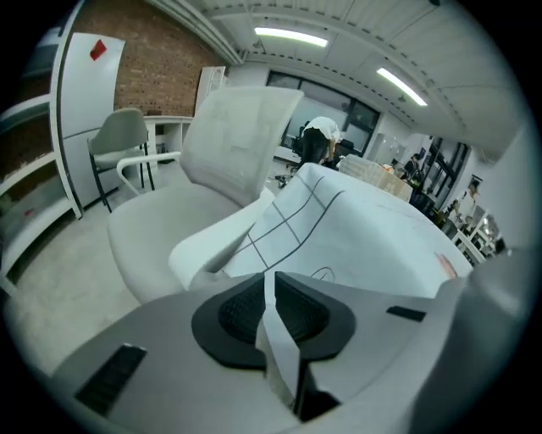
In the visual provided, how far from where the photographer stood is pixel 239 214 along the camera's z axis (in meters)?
0.25

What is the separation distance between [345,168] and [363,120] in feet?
10.01

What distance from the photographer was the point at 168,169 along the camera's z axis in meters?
1.52

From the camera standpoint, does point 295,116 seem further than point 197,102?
Yes

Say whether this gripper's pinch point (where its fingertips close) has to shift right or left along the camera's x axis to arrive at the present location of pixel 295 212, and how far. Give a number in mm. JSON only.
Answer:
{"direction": "right", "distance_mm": 33}

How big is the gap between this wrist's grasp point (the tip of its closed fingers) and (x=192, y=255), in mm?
125

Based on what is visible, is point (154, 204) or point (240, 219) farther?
point (154, 204)

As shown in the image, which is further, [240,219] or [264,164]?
[264,164]

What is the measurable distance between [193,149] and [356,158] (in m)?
1.67

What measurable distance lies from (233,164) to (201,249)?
1.005ft

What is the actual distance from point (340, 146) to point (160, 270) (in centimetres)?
351.5

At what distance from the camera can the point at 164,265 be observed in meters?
0.26

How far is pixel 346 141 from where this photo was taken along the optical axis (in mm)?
2504

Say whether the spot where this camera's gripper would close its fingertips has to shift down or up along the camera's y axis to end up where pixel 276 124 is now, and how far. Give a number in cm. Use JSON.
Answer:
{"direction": "up", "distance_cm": 29.8}

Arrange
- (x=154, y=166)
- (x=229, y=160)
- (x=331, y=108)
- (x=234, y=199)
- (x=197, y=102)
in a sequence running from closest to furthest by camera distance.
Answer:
(x=229, y=160), (x=234, y=199), (x=154, y=166), (x=197, y=102), (x=331, y=108)

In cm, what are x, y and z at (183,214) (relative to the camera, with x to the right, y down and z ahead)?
(-31.4, 0.6, 41.5)

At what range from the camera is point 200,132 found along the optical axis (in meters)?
0.42

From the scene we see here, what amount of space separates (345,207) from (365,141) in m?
4.67

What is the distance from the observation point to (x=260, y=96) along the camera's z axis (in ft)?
1.09

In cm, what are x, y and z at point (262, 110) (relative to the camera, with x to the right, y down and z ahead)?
(-2.1, -30.9, 32.6)

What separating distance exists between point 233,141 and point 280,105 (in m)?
0.18

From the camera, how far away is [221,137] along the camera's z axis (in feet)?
1.26

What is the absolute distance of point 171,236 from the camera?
0.33 m

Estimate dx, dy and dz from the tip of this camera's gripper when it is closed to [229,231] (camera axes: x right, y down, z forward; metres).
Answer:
(-0.074, -0.021, 0.098)

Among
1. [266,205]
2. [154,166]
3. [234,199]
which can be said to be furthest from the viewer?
[154,166]

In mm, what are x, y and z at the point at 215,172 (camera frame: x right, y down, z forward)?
(-200, -149, 443)

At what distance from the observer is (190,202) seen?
1.559 ft
